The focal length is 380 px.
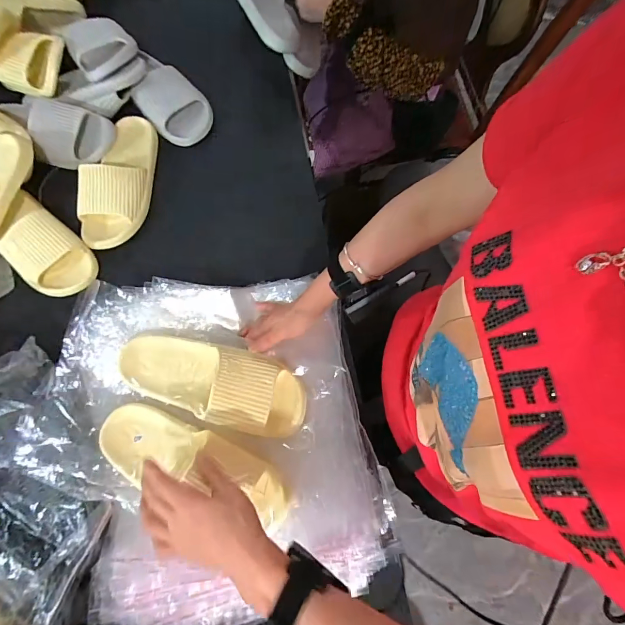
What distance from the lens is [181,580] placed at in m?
0.448

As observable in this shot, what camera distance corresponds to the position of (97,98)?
693 millimetres

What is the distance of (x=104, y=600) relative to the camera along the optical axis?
459mm

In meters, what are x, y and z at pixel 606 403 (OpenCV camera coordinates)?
(0.137, 0.042, 0.175)

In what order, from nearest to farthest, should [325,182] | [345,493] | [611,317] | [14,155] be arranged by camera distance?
[611,317]
[345,493]
[14,155]
[325,182]

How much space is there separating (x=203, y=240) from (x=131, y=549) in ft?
1.833

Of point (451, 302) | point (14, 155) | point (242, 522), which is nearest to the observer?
point (451, 302)

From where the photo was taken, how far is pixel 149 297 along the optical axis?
549 millimetres

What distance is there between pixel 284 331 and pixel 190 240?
0.388 metres

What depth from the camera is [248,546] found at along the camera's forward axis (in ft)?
1.043

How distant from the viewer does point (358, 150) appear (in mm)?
1071

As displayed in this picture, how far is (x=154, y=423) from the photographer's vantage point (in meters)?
0.506

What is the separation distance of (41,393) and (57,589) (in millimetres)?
228

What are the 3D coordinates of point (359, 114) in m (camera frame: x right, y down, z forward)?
(0.126, -0.535, 1.017)

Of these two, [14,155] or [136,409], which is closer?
[136,409]

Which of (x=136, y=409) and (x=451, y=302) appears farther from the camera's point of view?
(x=136, y=409)

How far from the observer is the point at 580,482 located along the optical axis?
17.5 cm

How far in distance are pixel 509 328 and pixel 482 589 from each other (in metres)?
1.342

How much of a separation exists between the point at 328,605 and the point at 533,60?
43.05 inches

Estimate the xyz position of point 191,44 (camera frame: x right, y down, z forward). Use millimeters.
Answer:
(-361, -801, 1126)

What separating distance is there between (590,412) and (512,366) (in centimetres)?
4.2

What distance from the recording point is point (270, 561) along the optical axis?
12.40 inches

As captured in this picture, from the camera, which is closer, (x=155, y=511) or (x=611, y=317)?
(x=611, y=317)
